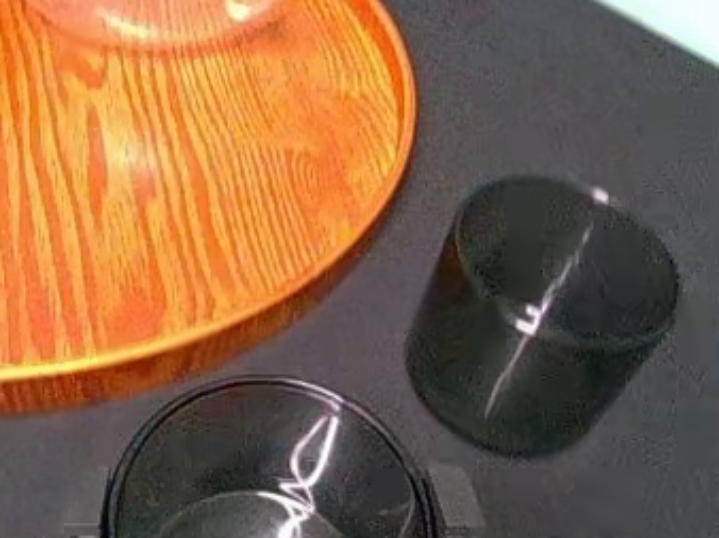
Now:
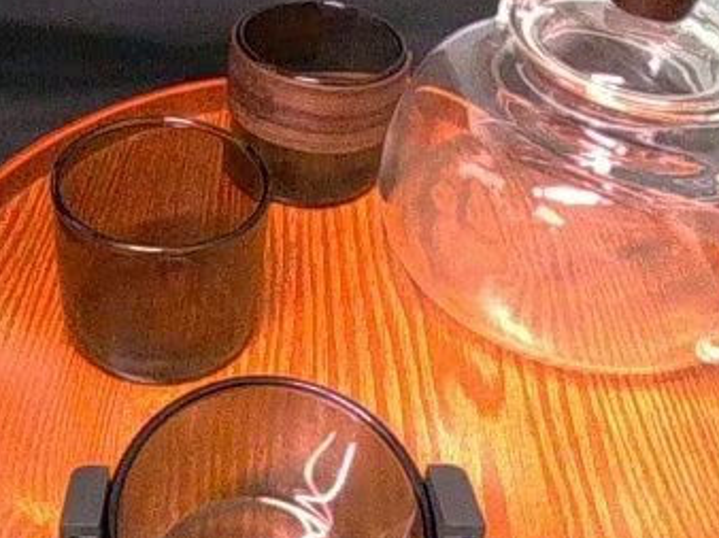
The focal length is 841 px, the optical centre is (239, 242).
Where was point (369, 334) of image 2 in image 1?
[4, 52]
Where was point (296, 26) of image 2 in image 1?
out of view
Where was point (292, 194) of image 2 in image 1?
out of view
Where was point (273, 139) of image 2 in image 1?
out of view
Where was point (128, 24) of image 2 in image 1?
out of view
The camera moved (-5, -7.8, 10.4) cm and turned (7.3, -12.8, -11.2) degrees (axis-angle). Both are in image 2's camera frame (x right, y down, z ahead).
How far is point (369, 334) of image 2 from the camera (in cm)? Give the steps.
Same point in image 1: (4, 52)
Lens distortion: small
Without the rotation = (4, 52) rotated by (-7.3, 12.8, 11.2) degrees = (228, 144)
Disparity in y = 144 − 334 = -190 px
Pixels from centre = 144 − 242 = -98 px
Depth = (focal length × move down − pixels from centre × move ahead) ÷ disparity = (841 × (-7.8) − (-98) × 10.4) ÷ (-190) = (-6559.8 − (-1019.2)) ÷ (-190) = -5540.6 ÷ (-190) = 29.2 cm
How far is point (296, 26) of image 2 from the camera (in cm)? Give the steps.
Same point in image 1: out of view, so can't triangulate
Depth ≈ 35.2 cm
